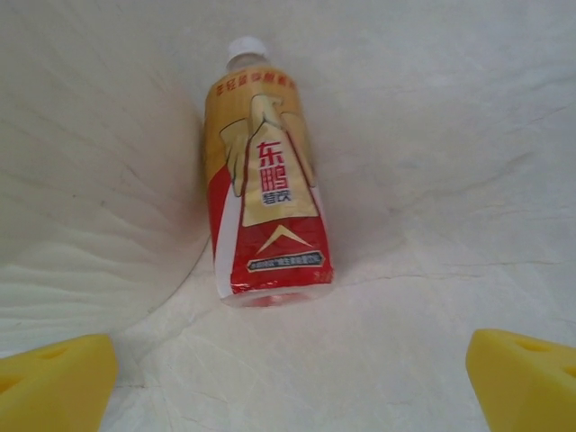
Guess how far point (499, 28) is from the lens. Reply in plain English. The camera sees point (499, 28) at a depth of 0.253 m.
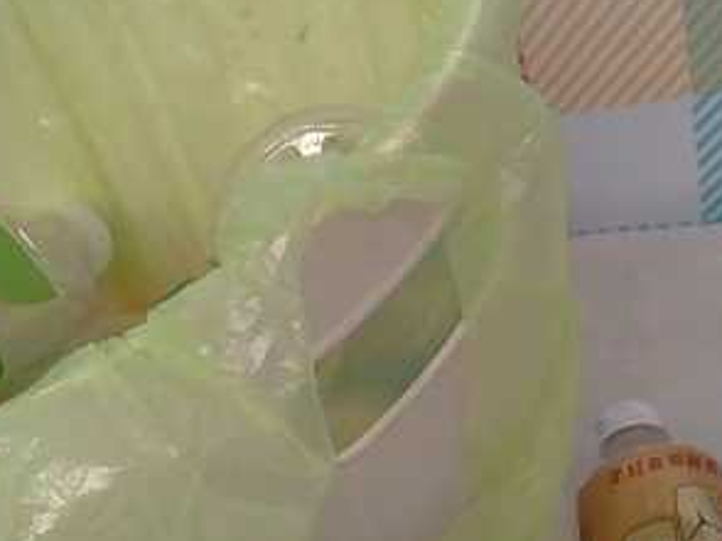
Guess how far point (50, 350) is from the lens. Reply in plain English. The camera sees point (50, 350) at a depth of 0.327 m.
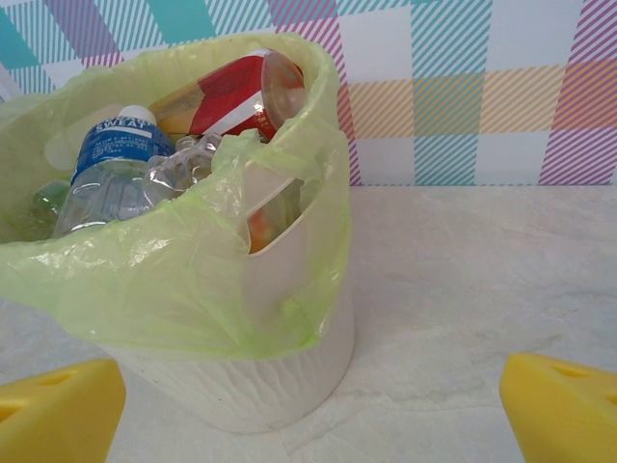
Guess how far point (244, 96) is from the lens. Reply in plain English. The camera sees point (244, 96) at a depth of 0.263 m.
